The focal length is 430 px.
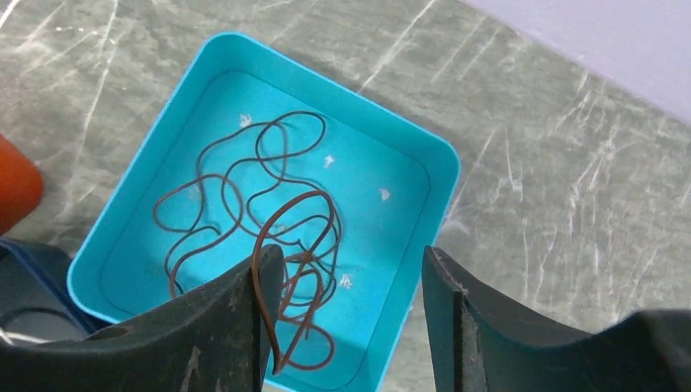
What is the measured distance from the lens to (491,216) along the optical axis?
35.1 cm

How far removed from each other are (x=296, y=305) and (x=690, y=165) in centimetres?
41.0

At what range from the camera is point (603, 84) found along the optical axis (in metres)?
0.402

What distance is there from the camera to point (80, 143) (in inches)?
11.60

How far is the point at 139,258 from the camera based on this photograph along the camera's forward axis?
28.6 centimetres

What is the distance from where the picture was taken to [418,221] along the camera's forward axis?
0.328 m

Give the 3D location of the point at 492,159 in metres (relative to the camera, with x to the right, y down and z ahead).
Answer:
(0.126, -0.031, 0.360)

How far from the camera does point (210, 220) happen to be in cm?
30.0

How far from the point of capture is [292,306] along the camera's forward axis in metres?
0.300

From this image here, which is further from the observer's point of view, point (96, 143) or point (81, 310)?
point (96, 143)

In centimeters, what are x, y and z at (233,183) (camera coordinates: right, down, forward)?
(-7.8, -0.9, 30.7)

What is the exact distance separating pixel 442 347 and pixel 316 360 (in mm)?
214

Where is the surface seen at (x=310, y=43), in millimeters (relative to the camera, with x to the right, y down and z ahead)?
(-27, -121, 344)

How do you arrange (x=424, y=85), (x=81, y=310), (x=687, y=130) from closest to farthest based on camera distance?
(x=81, y=310) → (x=424, y=85) → (x=687, y=130)

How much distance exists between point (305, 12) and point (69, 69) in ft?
0.572

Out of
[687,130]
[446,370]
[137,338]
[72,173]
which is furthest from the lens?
[687,130]

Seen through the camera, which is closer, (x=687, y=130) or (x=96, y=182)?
(x=96, y=182)

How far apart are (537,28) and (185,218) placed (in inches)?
13.41

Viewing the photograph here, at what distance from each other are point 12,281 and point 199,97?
6.37 inches

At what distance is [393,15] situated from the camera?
36.5 cm

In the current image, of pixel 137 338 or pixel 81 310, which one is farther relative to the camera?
pixel 81 310

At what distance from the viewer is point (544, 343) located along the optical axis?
0.060 metres

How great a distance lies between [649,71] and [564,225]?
6.55 inches
